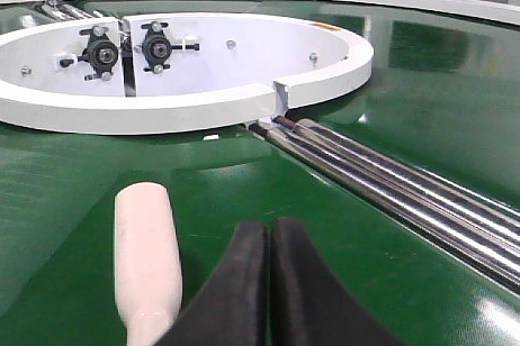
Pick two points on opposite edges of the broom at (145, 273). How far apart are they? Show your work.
True size ≈ 4.0 cm
Edges: (114, 275), (181, 272)
Apparent size = √((181 - 114)² + (275 - 272)²) = 67 px
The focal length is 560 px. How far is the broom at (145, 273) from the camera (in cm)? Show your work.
Distance from the camera = focal length · true size / apparent size = 560 · 4.0 / 67 = 33.4 cm
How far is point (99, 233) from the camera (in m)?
0.457
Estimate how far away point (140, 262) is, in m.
0.322
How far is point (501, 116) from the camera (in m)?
0.730
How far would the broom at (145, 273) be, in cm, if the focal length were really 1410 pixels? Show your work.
Distance from the camera = focal length · true size / apparent size = 1410 · 4.0 / 67 = 84.2 cm
